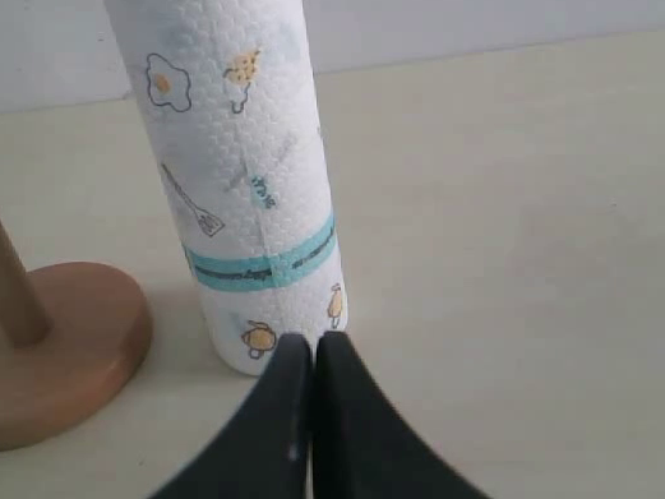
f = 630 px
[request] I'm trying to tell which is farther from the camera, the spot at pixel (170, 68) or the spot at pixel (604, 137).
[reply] the spot at pixel (604, 137)
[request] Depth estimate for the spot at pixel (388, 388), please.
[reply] 13.2 in
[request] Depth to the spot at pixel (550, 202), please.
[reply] 17.4 in
